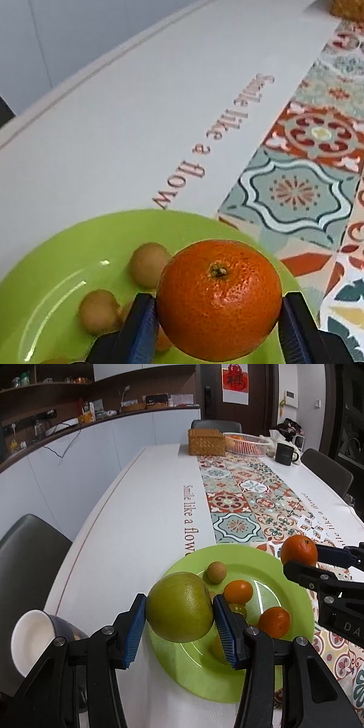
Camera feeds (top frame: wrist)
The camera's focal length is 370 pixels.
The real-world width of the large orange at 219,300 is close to 0.040 m.
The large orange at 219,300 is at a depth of 0.107 m.
